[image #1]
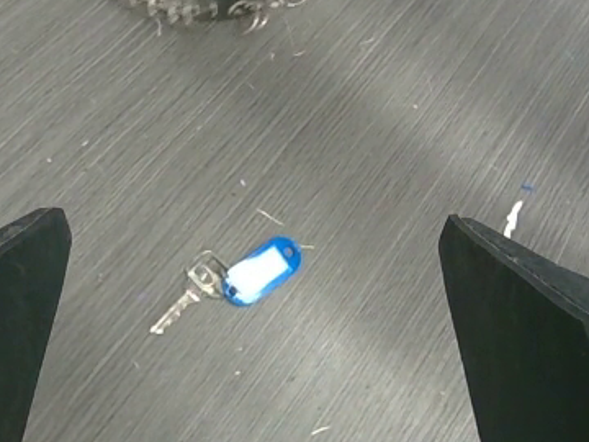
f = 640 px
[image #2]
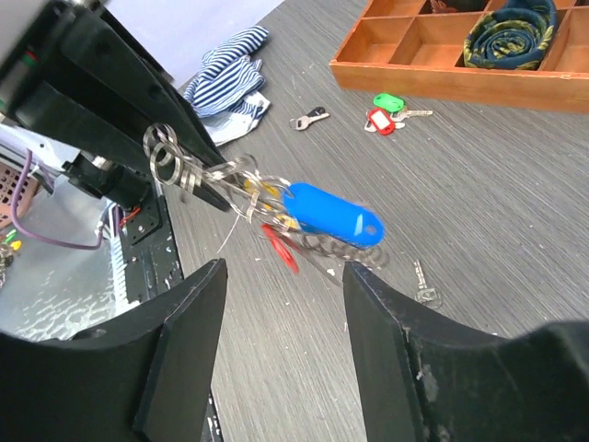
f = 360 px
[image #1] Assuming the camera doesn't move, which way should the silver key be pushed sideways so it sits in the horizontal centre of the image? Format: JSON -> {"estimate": "right"}
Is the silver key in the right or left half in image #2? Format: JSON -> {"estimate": "right"}
